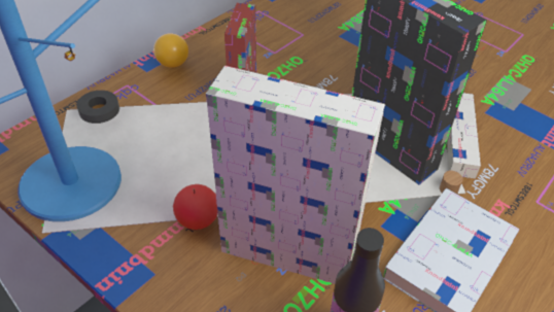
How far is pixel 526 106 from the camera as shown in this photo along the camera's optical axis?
3.623 ft

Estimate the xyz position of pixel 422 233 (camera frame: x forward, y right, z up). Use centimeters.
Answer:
(85.0, 22.3, -11.9)

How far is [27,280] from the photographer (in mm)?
1548

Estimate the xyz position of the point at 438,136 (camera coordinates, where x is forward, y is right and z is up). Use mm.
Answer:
(883, 257, 31)

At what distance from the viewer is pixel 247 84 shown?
0.647 metres

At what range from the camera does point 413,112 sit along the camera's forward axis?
87.7 cm

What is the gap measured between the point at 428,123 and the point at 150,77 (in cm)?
56.8

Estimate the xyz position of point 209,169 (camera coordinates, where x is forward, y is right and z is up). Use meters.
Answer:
(0.978, -0.113, -0.023)

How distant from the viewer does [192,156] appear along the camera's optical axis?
3.277ft

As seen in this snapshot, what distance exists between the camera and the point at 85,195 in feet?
3.019

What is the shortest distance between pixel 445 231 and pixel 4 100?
2.118 feet

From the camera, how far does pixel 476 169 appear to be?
0.951 meters

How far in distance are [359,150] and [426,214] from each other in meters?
0.310

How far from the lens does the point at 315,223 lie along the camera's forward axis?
29.12 inches

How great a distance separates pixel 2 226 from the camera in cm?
138.9

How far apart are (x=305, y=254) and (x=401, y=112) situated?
0.282 m

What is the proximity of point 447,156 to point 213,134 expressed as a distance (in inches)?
19.83

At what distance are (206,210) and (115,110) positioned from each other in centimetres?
32.1
